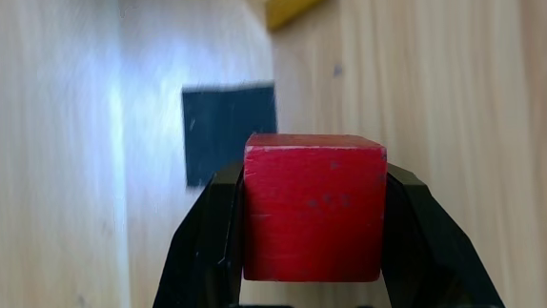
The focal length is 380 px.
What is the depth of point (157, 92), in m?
0.202
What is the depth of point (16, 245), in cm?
19.1
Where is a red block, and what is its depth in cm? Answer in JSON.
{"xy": [314, 207], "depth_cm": 11.0}
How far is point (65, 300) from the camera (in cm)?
19.0
